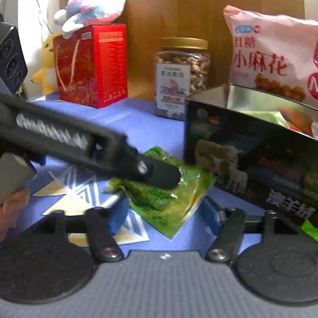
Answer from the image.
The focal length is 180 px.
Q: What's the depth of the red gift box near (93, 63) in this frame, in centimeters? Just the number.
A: 33.1
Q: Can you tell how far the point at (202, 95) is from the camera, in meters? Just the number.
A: 0.188
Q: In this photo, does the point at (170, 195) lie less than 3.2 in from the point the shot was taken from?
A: nope
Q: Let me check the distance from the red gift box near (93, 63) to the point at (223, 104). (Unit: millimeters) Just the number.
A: 278
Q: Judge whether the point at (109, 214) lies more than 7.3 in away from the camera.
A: nope
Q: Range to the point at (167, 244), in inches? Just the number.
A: 4.9
